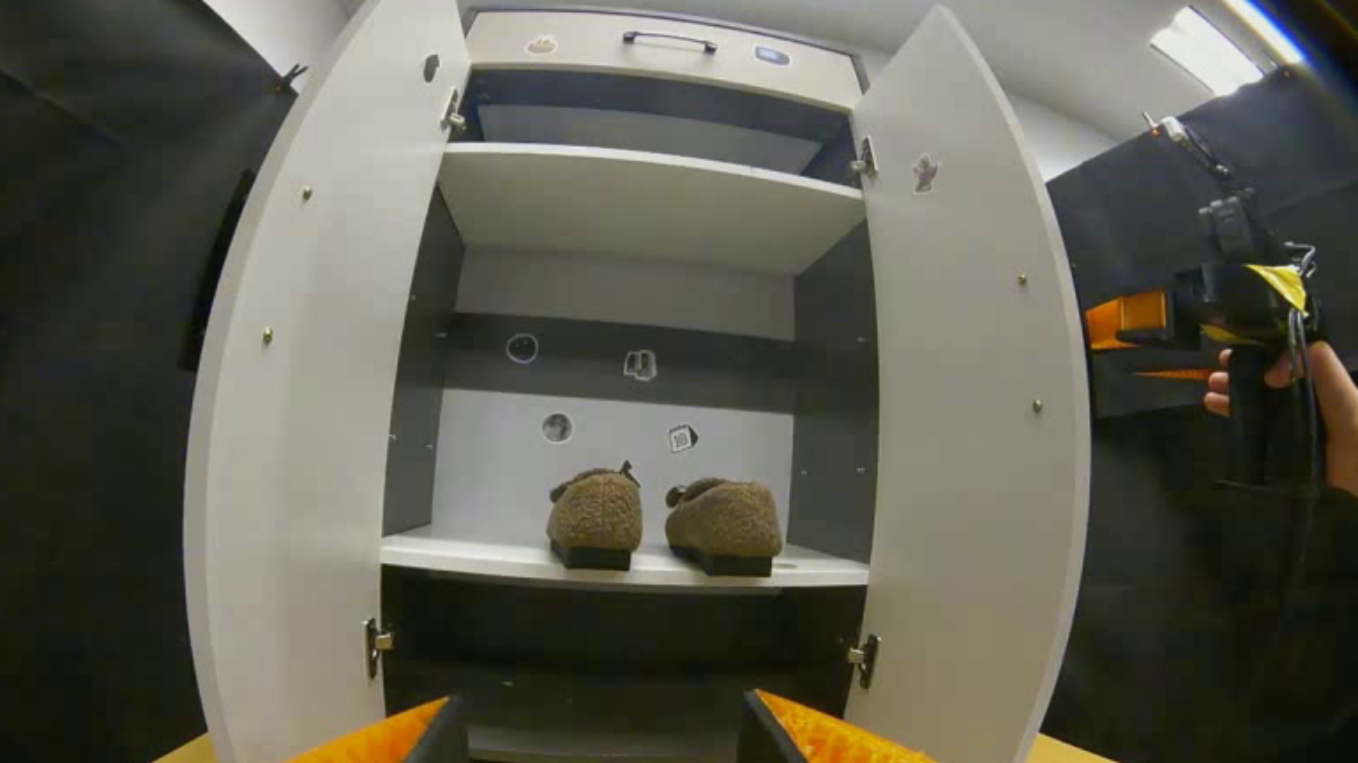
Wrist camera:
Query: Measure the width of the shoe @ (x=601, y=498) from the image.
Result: 7.3 centimeters
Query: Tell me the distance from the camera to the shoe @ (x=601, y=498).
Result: 42.8 centimeters
